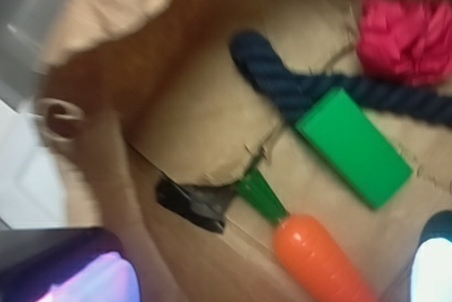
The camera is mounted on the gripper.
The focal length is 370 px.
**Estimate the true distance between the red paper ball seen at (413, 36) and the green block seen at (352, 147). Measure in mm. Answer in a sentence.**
The segment joining the red paper ball seen at (413, 36) and the green block seen at (352, 147) has a length of 61 millimetres.

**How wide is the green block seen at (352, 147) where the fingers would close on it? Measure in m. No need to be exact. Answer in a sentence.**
Edge to edge, the green block seen at (352, 147) spans 0.03 metres.

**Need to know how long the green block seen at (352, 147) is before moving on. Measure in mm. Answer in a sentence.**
Tip to tip, the green block seen at (352, 147) measures about 62 millimetres.

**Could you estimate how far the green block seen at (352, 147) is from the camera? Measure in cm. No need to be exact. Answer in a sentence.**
The green block seen at (352, 147) is at a depth of 18 centimetres.

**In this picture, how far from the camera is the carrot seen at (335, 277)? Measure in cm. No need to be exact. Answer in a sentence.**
The distance from the camera to the carrot seen at (335, 277) is 18 centimetres.

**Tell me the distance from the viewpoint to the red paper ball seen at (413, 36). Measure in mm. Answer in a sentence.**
The camera is separated from the red paper ball seen at (413, 36) by 174 millimetres.

